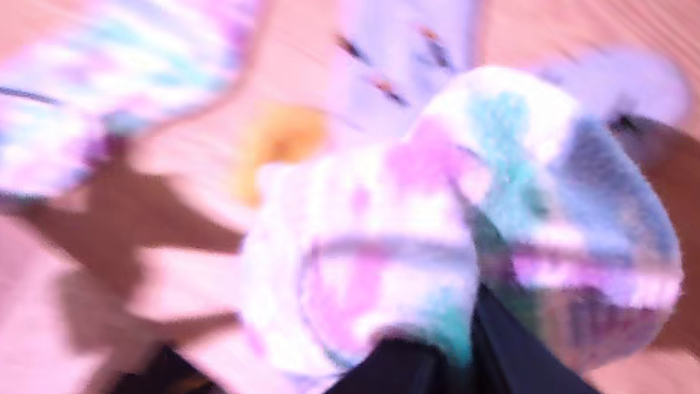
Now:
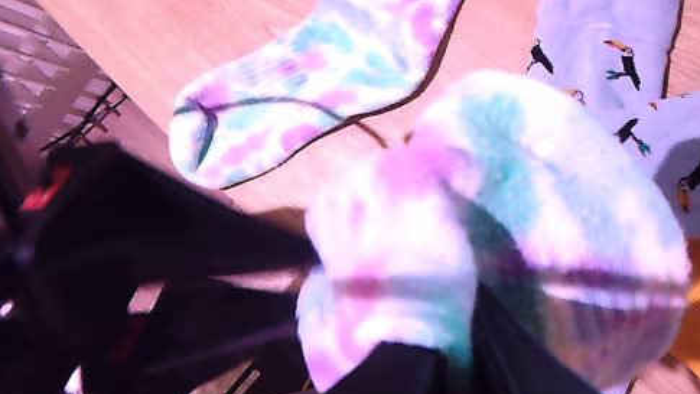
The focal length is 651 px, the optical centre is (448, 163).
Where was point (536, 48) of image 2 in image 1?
[346, 39]
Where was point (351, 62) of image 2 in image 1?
[152, 64]
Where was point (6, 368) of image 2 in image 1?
out of view
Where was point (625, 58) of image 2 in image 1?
[435, 44]
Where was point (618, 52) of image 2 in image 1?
[428, 39]
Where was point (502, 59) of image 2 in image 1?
[316, 52]
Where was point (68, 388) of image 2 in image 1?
out of view
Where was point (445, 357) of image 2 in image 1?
on the gripper
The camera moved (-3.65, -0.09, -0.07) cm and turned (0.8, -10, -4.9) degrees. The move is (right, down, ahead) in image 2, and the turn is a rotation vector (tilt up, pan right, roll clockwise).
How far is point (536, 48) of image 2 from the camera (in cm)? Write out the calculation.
Same point in image 1: (346, 39)
Lens distortion: small
With the camera's turn undone = (346, 39) rotated by (-0.8, 10, 4.9) degrees = (471, 46)
Parallax in x = 471 - 536 = -65 px
Pixels from centre = 471 - 448 = 23 px
Depth = (focal length * move right - pixels from centre * move ahead) / parallax = (651 * (-3.65) - 23 * (-0.07)) / (-65) = (-2376.15 - (-1.61)) / (-65) = -2374.54 / (-65) = 36.5 cm
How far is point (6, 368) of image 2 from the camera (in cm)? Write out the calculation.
Same point in image 1: out of view, so can't triangulate
Estimated depth ~ 21.4 cm
